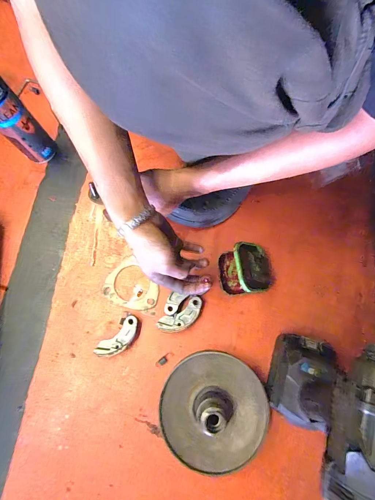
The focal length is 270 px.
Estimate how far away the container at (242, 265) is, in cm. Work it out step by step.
Edge pixels: (218, 268), (271, 268)
True span across the view ~ 8.9 cm
Span in pixels = 271 - 218 = 53 px
Depth = focal length * true span / span in pixels = 270 * 8.9 / 53 = 45.3 cm
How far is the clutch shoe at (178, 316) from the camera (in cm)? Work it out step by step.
Edge pixels: (157, 322), (201, 311)
True span across the view ~ 7.8 cm
Span in pixels = sqrt((201 - 157)**2 + (322 - 311)**2) = 45 px
Depth = focal length * true span / span in pixels = 270 * 7.8 / 45 = 46.8 cm
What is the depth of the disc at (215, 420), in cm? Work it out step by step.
Edge pixels: (214, 350), (214, 475)
True span across the view ~ 17.8 cm
Span in pixels = 475 - 350 = 125 px
Depth = focal length * true span / span in pixels = 270 * 17.8 / 125 = 38.4 cm
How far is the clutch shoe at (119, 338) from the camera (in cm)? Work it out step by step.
Edge pixels: (137, 317), (98, 356)
True span across the view ~ 9.1 cm
Span in pixels = sqrt((137 - 98)**2 + (356 - 317)**2) = 55 px
Depth = focal length * true span / span in pixels = 270 * 9.1 / 55 = 44.7 cm
